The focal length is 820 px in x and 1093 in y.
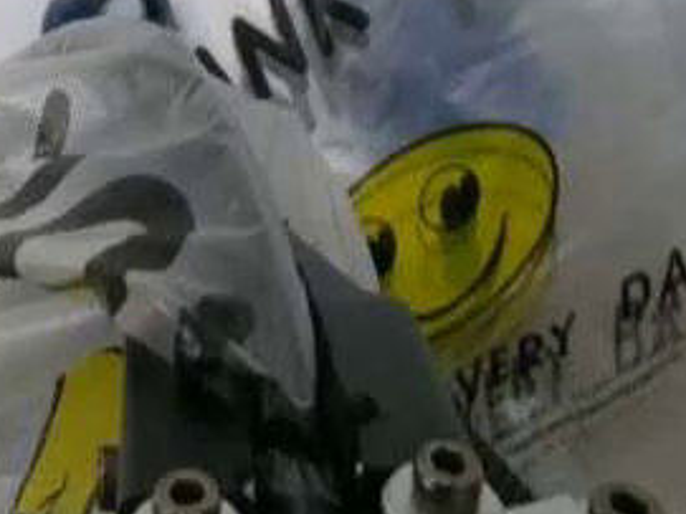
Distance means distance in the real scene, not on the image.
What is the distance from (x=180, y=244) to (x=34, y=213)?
2.5cm

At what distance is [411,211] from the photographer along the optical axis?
1.134 ft

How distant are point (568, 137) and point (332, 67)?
9.2cm

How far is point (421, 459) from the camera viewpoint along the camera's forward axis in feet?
0.313

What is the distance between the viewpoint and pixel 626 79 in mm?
341

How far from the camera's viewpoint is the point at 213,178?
11.0 centimetres

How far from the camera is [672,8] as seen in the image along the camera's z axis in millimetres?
340

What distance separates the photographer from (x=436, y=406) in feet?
0.358

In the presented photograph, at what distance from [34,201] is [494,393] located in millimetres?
278

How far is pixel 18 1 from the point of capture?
38.6cm

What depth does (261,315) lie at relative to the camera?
0.109m

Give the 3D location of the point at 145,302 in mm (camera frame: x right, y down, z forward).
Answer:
(-26, 5, 106)

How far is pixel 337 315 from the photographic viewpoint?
119 millimetres

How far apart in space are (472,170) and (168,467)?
25.9 centimetres

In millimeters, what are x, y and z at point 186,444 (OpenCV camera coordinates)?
(-19, 17, 99)

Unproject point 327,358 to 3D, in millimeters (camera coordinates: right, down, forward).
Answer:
(-2, 10, 113)
